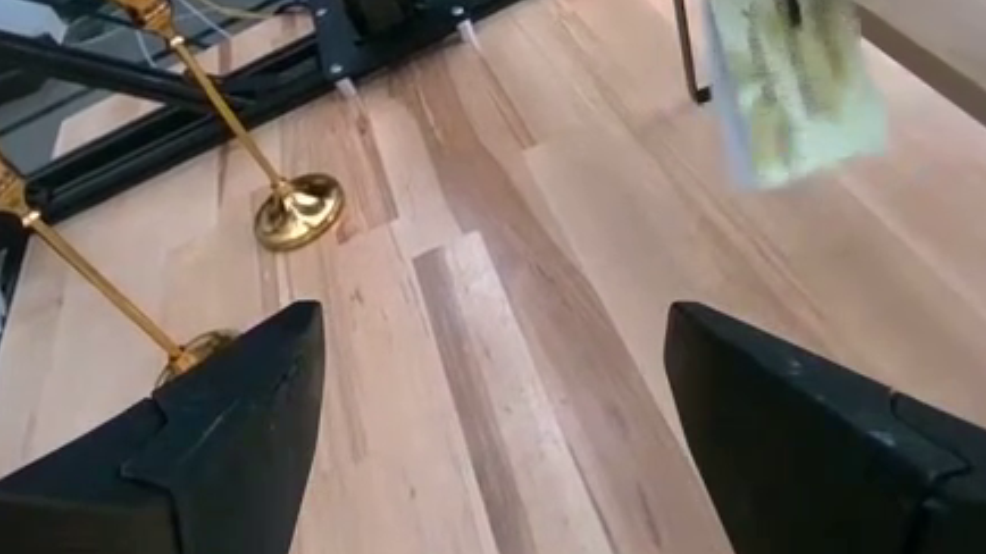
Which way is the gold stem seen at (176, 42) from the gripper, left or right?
Left.
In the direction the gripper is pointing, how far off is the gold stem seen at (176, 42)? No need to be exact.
32 cm.
